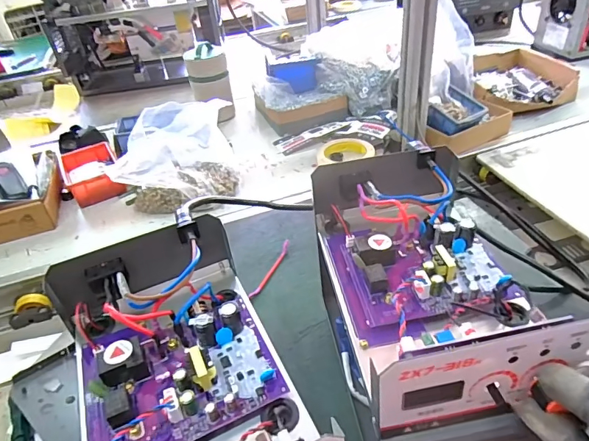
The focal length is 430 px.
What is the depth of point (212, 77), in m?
0.957
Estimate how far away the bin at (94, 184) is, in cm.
84.0
